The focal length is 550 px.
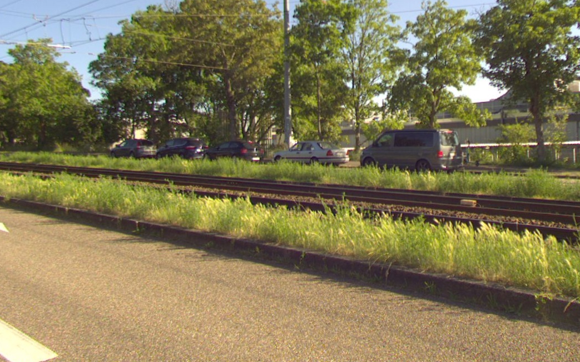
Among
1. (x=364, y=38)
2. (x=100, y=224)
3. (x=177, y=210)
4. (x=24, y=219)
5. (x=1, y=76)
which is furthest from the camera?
(x=1, y=76)

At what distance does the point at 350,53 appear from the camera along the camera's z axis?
37307 millimetres

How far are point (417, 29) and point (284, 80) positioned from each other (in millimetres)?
12465

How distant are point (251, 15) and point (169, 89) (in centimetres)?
2172

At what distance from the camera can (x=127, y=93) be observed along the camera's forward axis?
5679cm

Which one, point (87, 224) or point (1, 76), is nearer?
point (87, 224)

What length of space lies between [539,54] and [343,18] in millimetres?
15961

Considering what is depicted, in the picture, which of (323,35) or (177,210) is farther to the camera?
(323,35)

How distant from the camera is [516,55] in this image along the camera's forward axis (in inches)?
899

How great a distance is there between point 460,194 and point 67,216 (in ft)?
28.5

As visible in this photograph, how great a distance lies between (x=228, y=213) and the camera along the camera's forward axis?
8257 mm

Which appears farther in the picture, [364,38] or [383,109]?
[364,38]

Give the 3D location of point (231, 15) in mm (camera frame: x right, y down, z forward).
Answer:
(-4216, -11681, 39940)

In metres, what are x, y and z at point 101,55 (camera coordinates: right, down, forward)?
(-15.86, -10.39, 48.15)

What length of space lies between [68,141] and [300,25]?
41249 millimetres

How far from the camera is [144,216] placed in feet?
31.0

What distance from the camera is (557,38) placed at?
21.7m

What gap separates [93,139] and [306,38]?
38432mm

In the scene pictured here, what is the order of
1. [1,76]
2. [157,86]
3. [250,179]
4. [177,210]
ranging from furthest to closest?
[1,76] → [157,86] → [250,179] → [177,210]

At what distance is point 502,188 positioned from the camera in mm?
13132

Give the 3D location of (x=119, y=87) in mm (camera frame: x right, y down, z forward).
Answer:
(-15126, -8219, 50995)

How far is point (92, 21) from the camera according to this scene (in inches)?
1028

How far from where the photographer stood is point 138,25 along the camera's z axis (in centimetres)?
5415
